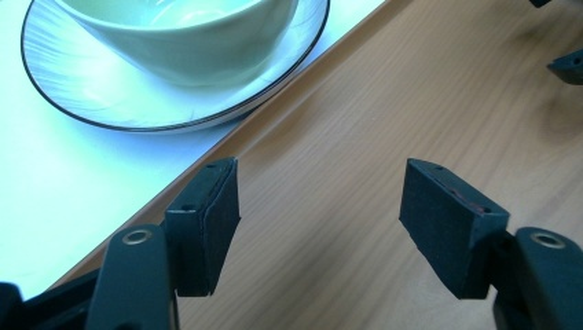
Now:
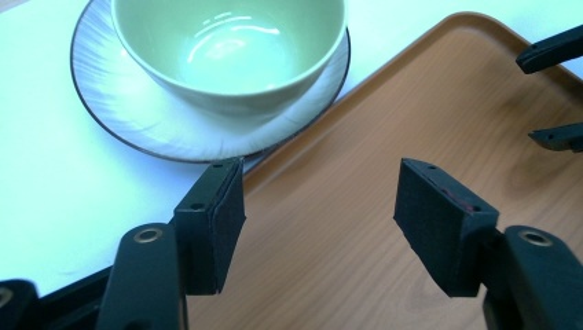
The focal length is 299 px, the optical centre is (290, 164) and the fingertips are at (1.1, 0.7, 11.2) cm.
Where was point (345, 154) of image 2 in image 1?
[337, 113]
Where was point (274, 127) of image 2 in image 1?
[248, 90]
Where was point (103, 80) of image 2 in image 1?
[57, 60]
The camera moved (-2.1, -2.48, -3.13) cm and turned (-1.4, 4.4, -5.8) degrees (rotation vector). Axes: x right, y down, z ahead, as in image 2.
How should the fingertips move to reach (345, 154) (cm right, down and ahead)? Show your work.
Same point in image 1: (337, 113)
Lens distortion: small
Without the rotation = (337, 113) rotated by (1.4, -4.4, 5.8) degrees = (319, 110)
Shift in y = 110 - 154 = -44 px
Pixels from centre = 110 - 164 = -54 px
Depth = (focal length * move down - pixels from centre * move ahead) / shift = (299 * (-2.48) - (-54) * (-3.13)) / (-44) = (-741.52 - 169.02) / (-44) = -910.54 / (-44) = 20.7 cm
Right of the camera = (x - centre x) * depth / focal length = (345 - 290) * 20.7 / 299 = 3.8 cm
Down from the camera = (y - centre y) * depth / focal length = (154 - 164) * 20.7 / 299 = -0.7 cm
From the fingertips = (right, down, depth) - fingertips = (3.8, -0.7, 20.7) - (1.1, 0.7, 11.2) = (2.7, -1.4, 9.5) cm
Between the fingers? no
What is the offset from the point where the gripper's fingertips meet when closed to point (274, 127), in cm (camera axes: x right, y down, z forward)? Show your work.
Same point in image 1: (248, 90)
Lens distortion: small
Without the rotation = (248, 90) rotated by (1.4, -4.4, 5.8) degrees = (232, 76)
Shift in y = 76 - 127 = -51 px
Pixels from centre = 76 - 164 = -88 px
Depth = (focal length * move down - pixels from centre * move ahead) / shift = (299 * (-2.48) - (-88) * (-3.13)) / (-51) = (-741.52 - 275.44) / (-51) = -1016.96 / (-51) = 19.9 cm
Right of the camera = (x - centre x) * depth / focal length = (274 - 290) * 19.9 / 299 = -1.1 cm
Down from the camera = (y - centre y) * depth / focal length = (127 - 164) * 19.9 / 299 = -2.5 cm
From the fingertips = (right, down, depth) - fingertips = (-1.1, -2.5, 19.9) - (1.1, 0.7, 11.2) = (-2.2, -3.2, 8.7) cm
Between the fingers? no
